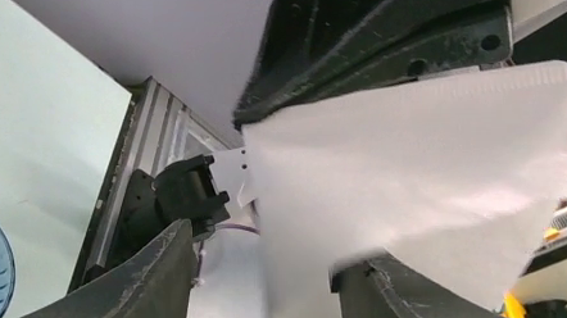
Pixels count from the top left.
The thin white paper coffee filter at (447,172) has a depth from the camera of 14.7 centimeters.
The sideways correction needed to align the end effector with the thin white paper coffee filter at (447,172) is 5.4 centimeters to the right.
